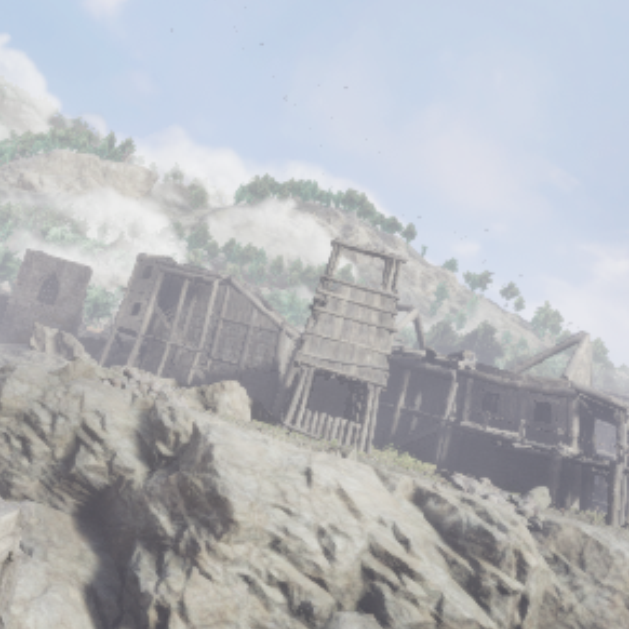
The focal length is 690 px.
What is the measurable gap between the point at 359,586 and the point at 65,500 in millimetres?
9016

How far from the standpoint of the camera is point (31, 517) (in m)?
13.5

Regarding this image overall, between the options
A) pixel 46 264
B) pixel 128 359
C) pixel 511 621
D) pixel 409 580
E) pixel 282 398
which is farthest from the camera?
pixel 46 264

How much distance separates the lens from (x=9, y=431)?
2170 cm

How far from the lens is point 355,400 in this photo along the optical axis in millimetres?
36406

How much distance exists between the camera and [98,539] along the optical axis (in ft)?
68.6

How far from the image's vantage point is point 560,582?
24.3 m

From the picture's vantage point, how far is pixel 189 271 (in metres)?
49.3

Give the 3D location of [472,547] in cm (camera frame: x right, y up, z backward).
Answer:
(451, -691, -2275)

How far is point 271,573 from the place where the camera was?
64.0ft

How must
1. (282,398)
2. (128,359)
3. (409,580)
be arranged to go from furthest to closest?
(128,359) → (282,398) → (409,580)

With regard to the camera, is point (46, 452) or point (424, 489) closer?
point (46, 452)

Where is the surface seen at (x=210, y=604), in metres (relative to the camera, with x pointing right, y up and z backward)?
(-2.75, -7.20, -18.19)

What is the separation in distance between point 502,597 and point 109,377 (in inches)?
585

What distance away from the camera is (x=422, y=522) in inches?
911

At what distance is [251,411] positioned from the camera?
99.1ft

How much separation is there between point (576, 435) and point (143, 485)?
21252 millimetres

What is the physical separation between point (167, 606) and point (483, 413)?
64.4ft

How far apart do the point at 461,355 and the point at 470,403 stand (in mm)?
2322

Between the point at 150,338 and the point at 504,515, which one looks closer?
the point at 504,515

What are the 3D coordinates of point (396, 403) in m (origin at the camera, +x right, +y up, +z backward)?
(3.70, -4.20, -35.40)

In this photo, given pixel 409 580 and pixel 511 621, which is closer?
pixel 409 580

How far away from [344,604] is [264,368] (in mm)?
29503
